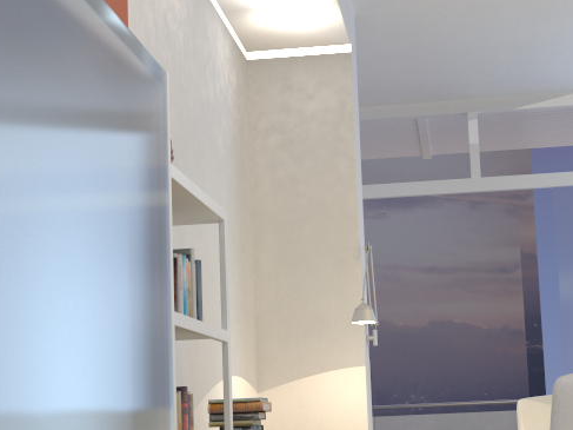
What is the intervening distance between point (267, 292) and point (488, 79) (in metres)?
3.25

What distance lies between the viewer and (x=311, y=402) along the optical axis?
6.66 metres

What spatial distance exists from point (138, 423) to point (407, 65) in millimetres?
6797

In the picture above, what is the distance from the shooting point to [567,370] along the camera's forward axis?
893cm

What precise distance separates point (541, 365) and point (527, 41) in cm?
955

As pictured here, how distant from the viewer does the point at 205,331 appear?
3.58 meters

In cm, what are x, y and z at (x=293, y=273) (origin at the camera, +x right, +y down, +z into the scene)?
(5, 39, 684)

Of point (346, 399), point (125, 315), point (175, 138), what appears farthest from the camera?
point (346, 399)

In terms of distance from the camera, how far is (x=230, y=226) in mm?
6268

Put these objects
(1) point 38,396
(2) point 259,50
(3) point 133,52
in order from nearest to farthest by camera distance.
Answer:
(1) point 38,396 → (3) point 133,52 → (2) point 259,50

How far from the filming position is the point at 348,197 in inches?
271

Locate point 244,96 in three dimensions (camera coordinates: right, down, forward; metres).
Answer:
(-0.27, -0.78, 6.99)

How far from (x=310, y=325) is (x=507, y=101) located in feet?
12.1

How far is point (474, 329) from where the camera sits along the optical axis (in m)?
15.4

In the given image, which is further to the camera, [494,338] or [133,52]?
[494,338]

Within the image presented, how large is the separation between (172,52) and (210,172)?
84cm

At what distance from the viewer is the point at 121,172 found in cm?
209

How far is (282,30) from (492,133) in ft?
13.3

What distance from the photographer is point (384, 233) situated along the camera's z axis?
14.9 metres

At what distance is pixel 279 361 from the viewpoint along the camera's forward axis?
6746 millimetres

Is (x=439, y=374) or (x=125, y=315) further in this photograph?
(x=439, y=374)

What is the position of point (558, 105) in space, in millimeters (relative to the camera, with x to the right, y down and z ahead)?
(2447, -986, 9354)

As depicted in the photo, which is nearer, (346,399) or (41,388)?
(41,388)
